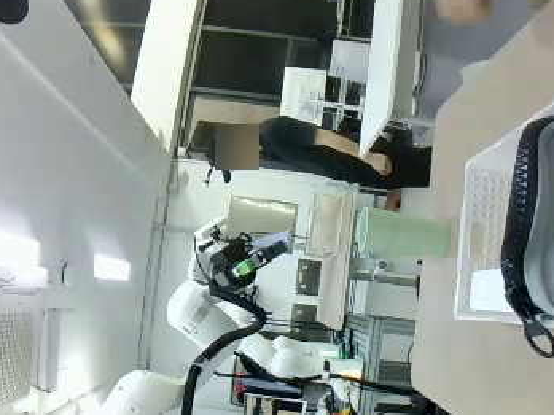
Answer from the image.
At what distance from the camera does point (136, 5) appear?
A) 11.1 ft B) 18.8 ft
B
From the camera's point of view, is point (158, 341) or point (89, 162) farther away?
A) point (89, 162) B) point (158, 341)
B
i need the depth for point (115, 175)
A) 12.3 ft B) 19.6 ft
B
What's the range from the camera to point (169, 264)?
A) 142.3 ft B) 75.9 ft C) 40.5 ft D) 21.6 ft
D
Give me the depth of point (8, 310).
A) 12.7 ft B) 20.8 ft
A
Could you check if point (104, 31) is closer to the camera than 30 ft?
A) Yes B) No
A
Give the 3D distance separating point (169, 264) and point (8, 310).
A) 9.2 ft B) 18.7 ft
A
